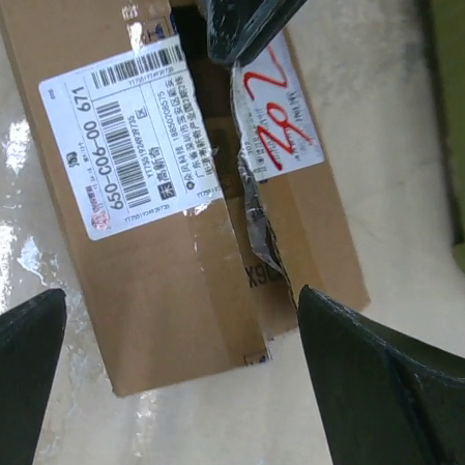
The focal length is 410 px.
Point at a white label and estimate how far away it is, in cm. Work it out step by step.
Location: (124, 113)
Opposite edges: (107, 59), (160, 217)
Size in the image = sqrt((160 - 107)^2 + (217 - 59)^2) = 167 px
True size ≈ 7.4 cm
Depth = focal length * true size / size in the image = 410 * 7.4 / 167 = 18.2 cm
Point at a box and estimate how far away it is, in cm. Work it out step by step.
Location: (149, 231)
Opposite edges: (53, 198), (210, 153)
Size in the image = sqrt((210 - 53)^2 + (198 - 153)^2) = 163 px
True size ≈ 7.3 cm
Depth = focal length * true size / size in the image = 410 * 7.3 / 163 = 18.4 cm
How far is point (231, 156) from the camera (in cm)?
20.4
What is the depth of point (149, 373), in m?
0.184
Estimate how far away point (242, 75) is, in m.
0.182
